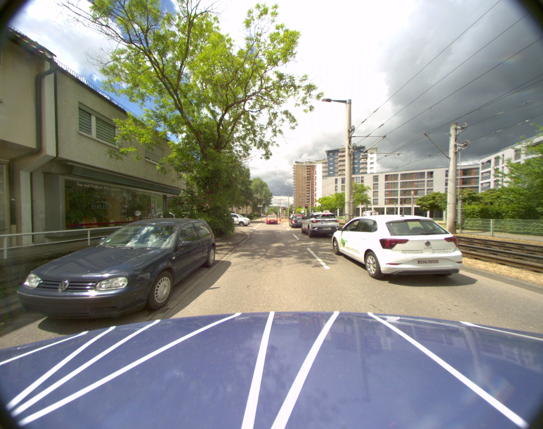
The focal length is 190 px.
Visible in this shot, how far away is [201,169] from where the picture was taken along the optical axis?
9.15 metres

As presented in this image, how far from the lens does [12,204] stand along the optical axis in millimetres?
6182

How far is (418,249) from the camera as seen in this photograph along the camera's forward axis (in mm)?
3734

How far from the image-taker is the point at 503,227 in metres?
13.2

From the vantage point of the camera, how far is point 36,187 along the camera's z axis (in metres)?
6.82

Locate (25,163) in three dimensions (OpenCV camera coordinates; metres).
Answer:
(-7.93, -1.69, 6.13)

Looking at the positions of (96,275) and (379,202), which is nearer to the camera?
(96,275)

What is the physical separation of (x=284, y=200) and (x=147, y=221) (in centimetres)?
6113

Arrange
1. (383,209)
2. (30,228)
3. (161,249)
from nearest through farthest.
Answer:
(161,249) → (30,228) → (383,209)

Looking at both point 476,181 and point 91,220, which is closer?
point 91,220

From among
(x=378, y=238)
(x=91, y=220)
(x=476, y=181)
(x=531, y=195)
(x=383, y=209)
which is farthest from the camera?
(x=383, y=209)

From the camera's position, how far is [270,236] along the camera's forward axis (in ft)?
46.0

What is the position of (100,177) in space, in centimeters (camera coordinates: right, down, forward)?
(-773, -177, 857)

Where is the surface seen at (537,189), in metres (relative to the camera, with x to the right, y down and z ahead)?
(16.17, -1.67, 11.62)

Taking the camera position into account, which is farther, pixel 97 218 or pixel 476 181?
pixel 476 181

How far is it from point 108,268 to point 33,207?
731cm

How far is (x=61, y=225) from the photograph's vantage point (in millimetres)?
7095

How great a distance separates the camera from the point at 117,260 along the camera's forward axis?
10.9ft

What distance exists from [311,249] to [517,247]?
9838 millimetres

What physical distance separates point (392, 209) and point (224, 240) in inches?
3099

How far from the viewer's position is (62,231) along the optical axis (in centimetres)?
710

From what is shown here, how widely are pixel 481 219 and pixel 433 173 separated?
6136 centimetres

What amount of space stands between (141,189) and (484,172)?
76.9 meters
